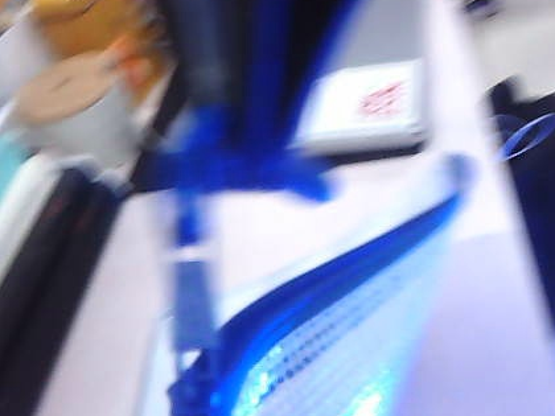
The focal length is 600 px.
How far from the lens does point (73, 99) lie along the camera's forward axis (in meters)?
0.527

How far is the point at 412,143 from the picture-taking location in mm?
462

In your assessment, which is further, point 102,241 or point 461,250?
point 102,241

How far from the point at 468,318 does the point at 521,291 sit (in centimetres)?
3.6

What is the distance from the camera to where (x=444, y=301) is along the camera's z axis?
1.179ft

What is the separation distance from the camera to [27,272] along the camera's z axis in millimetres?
424

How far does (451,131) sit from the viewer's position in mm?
471

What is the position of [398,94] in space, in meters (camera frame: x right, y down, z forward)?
(0.100, -0.094, 0.496)

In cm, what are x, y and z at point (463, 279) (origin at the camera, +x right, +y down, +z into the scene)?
(11.4, 4.4, 36.7)

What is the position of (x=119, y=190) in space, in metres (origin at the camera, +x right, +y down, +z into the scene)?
(-0.137, -0.015, 0.523)

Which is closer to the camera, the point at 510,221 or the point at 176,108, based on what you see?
the point at 510,221

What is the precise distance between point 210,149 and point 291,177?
0.069 feet

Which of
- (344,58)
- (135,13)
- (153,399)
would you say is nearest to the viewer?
(153,399)

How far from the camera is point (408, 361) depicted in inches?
13.27

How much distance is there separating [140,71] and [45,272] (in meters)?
0.282

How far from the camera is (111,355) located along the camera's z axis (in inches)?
15.85

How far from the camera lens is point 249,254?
0.434 metres

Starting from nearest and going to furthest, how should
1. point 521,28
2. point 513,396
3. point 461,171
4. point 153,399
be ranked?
point 513,396
point 153,399
point 461,171
point 521,28

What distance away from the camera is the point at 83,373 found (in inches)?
15.71

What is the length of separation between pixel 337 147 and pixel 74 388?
26.0 centimetres

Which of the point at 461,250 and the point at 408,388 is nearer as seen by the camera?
the point at 408,388

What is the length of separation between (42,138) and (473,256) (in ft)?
1.218

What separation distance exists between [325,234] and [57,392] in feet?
0.681
